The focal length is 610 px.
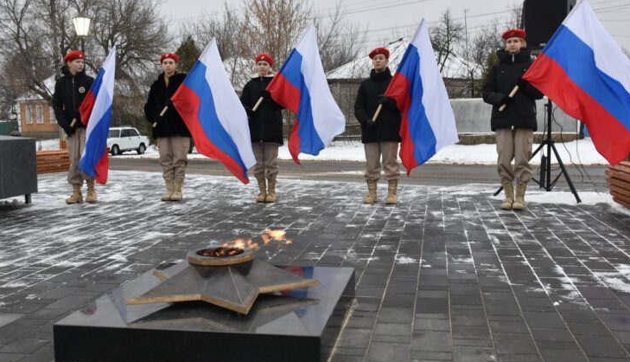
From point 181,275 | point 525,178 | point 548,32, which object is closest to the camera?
point 181,275

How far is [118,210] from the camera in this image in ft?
27.4

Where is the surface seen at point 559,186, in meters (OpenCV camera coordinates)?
(4.57, 0.10, 11.35)

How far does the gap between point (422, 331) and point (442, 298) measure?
68 centimetres

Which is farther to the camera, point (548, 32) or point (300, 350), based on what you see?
point (548, 32)

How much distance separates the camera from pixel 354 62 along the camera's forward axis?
4089cm

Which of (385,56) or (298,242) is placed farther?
(385,56)

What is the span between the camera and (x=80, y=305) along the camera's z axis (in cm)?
406

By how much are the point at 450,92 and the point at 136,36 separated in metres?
20.6

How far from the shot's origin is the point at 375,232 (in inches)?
256

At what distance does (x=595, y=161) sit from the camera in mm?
20941

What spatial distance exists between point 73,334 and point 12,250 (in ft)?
10.3

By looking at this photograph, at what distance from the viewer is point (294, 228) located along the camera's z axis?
6825 millimetres

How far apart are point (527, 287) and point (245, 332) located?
7.57 feet

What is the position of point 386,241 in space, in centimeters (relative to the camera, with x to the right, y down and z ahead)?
(71, 59, 603)

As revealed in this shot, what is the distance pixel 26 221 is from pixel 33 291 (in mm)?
3432

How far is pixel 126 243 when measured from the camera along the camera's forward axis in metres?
6.04

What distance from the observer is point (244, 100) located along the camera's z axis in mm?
8916

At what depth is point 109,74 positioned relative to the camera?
8.54m

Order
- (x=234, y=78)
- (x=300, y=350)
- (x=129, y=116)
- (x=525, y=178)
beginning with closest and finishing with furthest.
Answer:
(x=300, y=350) → (x=525, y=178) → (x=234, y=78) → (x=129, y=116)

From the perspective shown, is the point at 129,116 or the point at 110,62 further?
the point at 129,116

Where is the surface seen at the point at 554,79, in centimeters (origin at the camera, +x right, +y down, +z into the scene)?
(272, -116, 689)

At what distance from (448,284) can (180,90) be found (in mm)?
4663
